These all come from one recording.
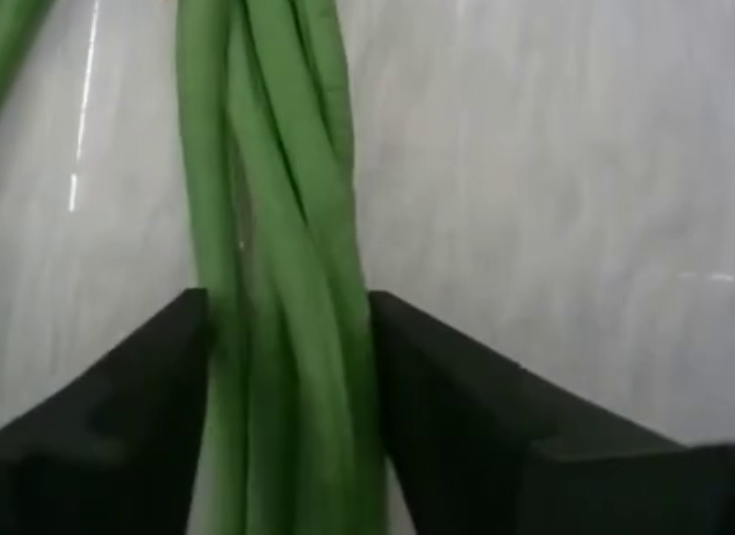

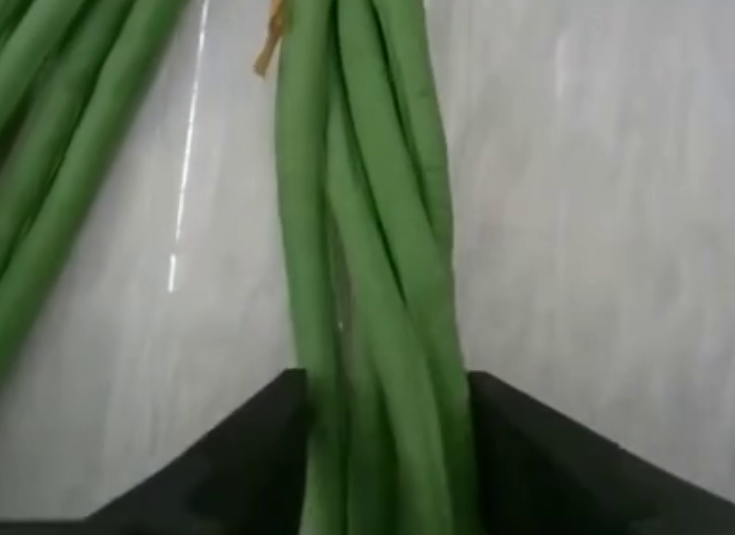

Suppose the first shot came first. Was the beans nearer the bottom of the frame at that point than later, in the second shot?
no
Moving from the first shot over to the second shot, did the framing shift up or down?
up
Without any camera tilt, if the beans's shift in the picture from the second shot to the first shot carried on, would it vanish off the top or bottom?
top
